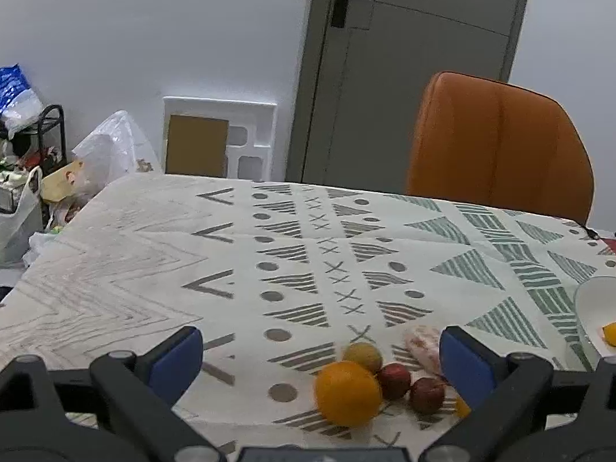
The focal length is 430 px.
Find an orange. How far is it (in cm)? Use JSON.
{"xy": [348, 393], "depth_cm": 23.5}
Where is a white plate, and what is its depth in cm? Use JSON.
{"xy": [604, 299], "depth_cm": 37.2}
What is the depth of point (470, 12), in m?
1.513
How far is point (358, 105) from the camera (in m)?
1.671
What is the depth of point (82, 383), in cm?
8.4
